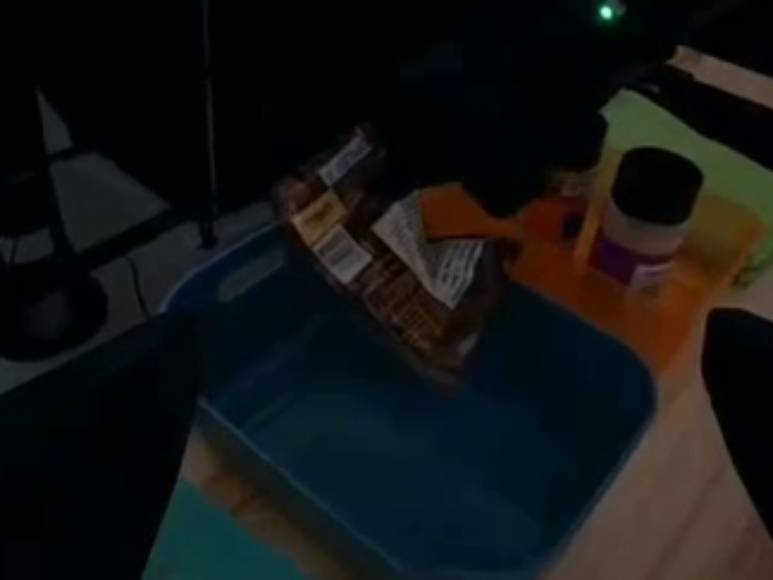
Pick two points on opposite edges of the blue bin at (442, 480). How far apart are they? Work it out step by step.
Physical span ≈ 21.2 cm
Edges: (239, 246), (574, 529)
Span in the image = √((574 - 239)² + (529 - 246)²) = 439 px
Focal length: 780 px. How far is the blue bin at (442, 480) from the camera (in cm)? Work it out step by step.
Depth = focal length × physical span / span in the image = 780 × 21.2 / 439 = 37.7 cm
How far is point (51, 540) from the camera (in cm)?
6.8
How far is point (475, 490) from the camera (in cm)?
38.1
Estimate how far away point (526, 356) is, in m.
0.392
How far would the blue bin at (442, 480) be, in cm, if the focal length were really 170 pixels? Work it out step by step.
Depth = focal length × physical span / span in the image = 170 × 21.2 / 439 = 8.2 cm
